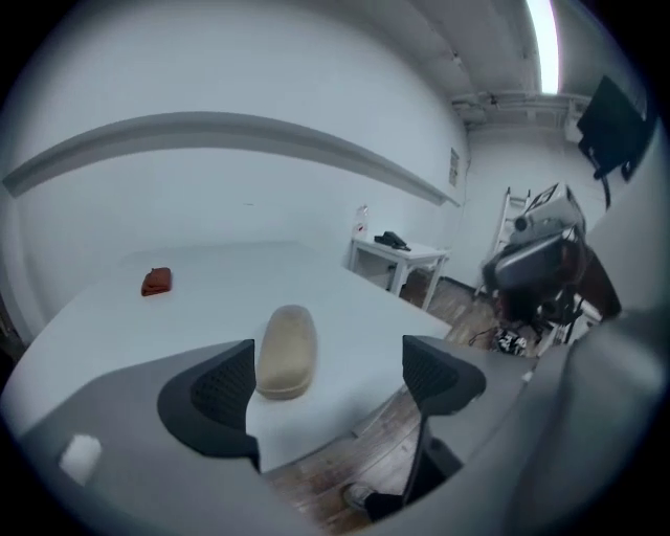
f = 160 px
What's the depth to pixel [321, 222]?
Close to 118.6 cm.
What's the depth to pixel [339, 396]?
Close to 17.3 cm.
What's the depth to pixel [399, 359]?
Close to 23.8 cm.
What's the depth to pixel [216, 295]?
Close to 34.2 cm.
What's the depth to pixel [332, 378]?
Close to 19.9 cm.
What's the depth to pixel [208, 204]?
Close to 73.7 cm.
